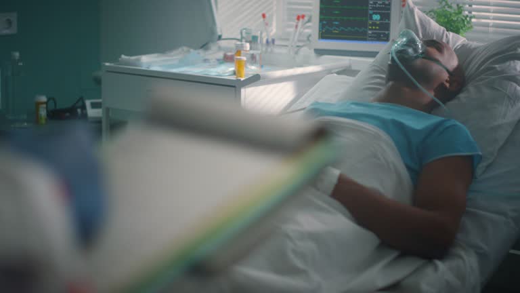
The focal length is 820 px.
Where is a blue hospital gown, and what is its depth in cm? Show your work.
Location: (409, 131)
Edges: (314, 102), (481, 155)
Size in the image = sqrt((481 - 314)^2 + (155 - 102)^2) = 175 px
Real size ≈ 46.0 cm
Depth = focal length * real size / size in the image = 820 * 46.0 / 175 = 215.5 cm
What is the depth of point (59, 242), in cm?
113.5
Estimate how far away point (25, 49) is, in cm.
312.8
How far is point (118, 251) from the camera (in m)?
1.171
